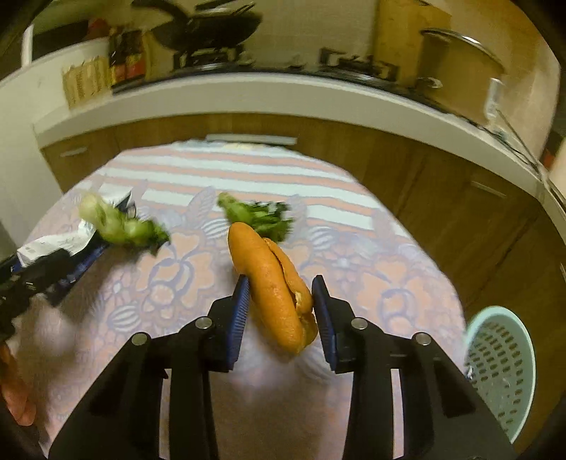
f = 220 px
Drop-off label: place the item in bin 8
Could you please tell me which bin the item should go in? Bin 8
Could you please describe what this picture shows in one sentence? Black gripper fingers are around an orange-brown object above a table with a floral and striped cover, with leafy green items nearby and a kitchen counter behind.
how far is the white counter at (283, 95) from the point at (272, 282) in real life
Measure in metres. 0.255
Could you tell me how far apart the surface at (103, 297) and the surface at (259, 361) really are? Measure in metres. 0.149
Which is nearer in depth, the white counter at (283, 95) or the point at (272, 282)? point at (272, 282)
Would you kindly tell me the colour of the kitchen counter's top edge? The counter's top edge is white.
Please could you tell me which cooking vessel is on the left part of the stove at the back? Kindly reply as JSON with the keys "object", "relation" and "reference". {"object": "dark wok", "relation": "on", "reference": "left part of the stove"}
